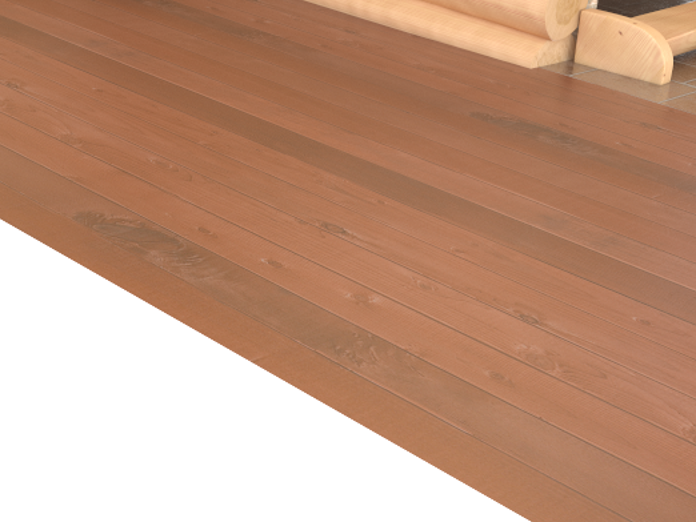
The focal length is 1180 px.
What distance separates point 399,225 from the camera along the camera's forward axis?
3.89 meters

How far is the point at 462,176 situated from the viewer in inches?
171

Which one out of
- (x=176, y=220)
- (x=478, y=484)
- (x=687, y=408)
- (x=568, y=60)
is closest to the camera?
(x=478, y=484)

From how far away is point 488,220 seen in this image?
3.98m

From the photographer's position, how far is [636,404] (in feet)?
9.56

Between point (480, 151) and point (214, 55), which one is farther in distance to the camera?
point (214, 55)

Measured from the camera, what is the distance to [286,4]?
673 centimetres

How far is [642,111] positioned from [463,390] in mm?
2786

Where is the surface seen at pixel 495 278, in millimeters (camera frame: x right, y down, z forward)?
(445, 54, 3552)

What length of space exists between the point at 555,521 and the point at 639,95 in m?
3.50

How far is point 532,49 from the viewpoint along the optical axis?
586cm

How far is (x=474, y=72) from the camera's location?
5.70 m

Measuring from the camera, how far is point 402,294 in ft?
11.2

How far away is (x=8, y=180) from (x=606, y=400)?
2.17 meters

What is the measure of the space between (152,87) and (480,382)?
2.64m

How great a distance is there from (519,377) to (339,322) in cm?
53

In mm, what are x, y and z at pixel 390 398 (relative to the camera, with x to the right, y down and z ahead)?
(103, 337, 2881)

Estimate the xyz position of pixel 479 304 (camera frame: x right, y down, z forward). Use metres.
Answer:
(0.38, 0.12, 3.39)

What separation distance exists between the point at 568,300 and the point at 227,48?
286 centimetres

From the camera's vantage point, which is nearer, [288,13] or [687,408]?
[687,408]

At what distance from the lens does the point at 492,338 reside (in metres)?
3.20

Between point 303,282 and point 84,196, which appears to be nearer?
point 303,282

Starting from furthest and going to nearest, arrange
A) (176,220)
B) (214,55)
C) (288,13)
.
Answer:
(288,13)
(214,55)
(176,220)
